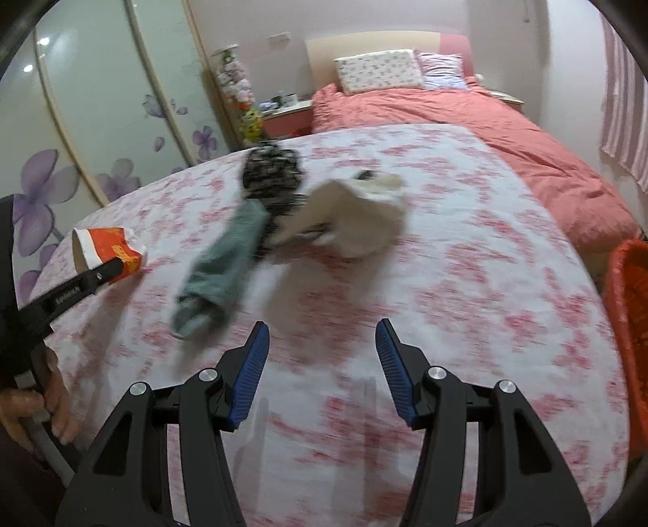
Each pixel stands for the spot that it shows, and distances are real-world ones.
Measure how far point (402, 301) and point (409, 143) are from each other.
roughly 9.9 inches

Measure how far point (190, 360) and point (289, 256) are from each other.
roughly 4.4 inches

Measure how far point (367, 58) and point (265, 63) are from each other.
roughly 34.5 inches

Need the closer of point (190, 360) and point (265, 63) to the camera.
point (190, 360)

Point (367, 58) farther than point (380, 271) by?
roughly 50.6 inches

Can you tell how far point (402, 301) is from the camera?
roughly 6.1 inches

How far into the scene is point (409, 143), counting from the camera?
roughly 12.0 inches

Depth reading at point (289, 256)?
roughly 7.9 inches

